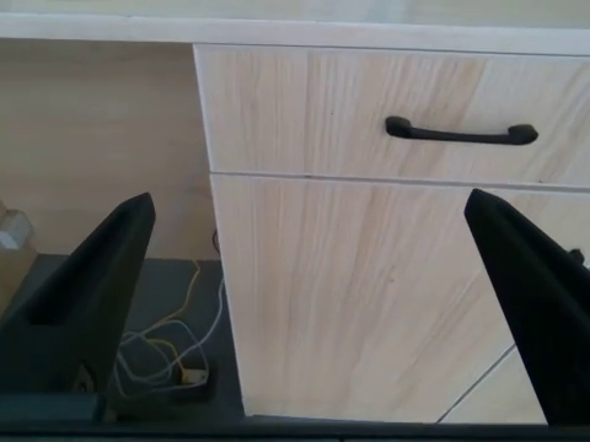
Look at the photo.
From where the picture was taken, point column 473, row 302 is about 60.7 centimetres away.
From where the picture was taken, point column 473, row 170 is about 42.5 centimetres away.
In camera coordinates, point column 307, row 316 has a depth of 65.6 centimetres.
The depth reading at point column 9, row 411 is 5.7 centimetres.
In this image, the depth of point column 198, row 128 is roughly 92.7 centimetres.
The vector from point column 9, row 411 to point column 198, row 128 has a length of 92.0 centimetres.
